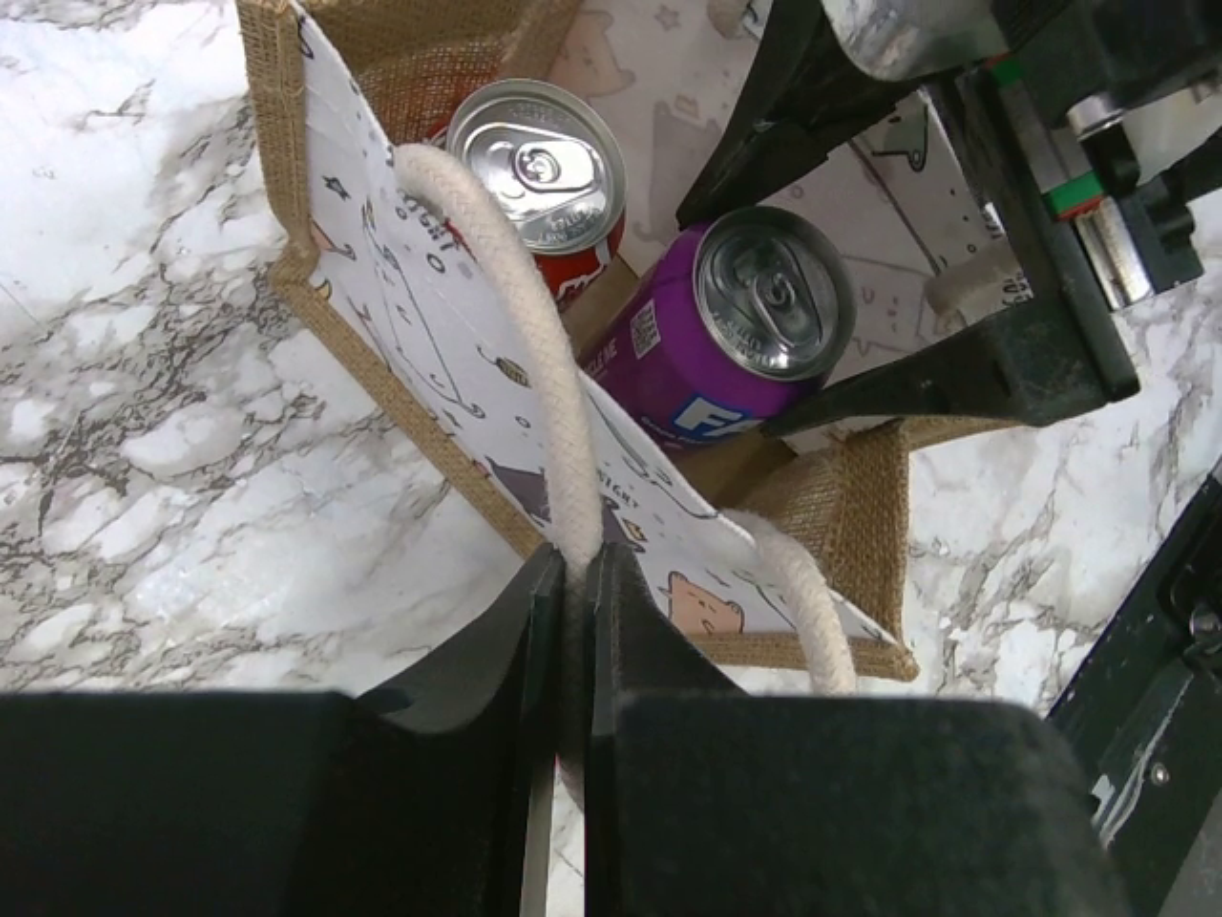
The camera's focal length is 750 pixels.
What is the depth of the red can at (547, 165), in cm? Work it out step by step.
Actual size: about 5.9 cm
Edge pixels: (490, 84), (612, 257)
Apparent size = sqrt((612 - 490)^2 + (257 - 84)^2) = 212 px
Depth = focal length * actual size / apparent size = 750 * 5.9 / 212 = 20.9 cm
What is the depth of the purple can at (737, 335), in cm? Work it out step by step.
Actual size: about 5.8 cm
Edge pixels: (659, 261), (800, 394)
Apparent size = sqrt((800 - 659)^2 + (394 - 261)^2) = 194 px
Depth = focal length * actual size / apparent size = 750 * 5.8 / 194 = 22.4 cm
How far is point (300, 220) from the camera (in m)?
0.240
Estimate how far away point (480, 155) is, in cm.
20.7
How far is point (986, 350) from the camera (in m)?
0.136
